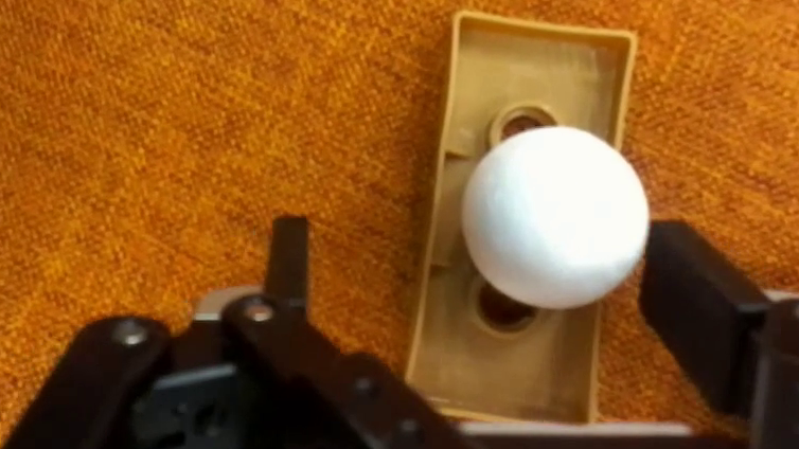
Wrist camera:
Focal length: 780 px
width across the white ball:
0.037 m
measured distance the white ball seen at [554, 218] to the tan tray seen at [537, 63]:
0.051 m
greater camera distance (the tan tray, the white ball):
the tan tray
